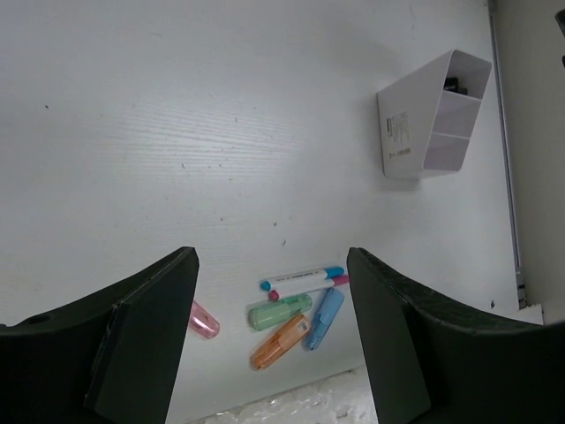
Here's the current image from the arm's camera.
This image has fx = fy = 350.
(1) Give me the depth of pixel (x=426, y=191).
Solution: Depth: 58.7 centimeters.
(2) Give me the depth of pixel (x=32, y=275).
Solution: Depth: 30.5 centimeters.
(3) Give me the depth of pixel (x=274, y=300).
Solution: Depth: 41.9 centimeters.
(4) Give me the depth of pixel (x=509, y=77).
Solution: Depth: 76.6 centimeters.
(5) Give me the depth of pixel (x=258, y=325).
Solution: Depth: 40.2 centimeters.
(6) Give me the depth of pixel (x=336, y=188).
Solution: Depth: 48.8 centimeters.
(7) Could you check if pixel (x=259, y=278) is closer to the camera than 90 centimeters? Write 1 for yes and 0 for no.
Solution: 1
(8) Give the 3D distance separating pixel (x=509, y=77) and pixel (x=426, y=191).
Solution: It comes to 41.6 centimeters.
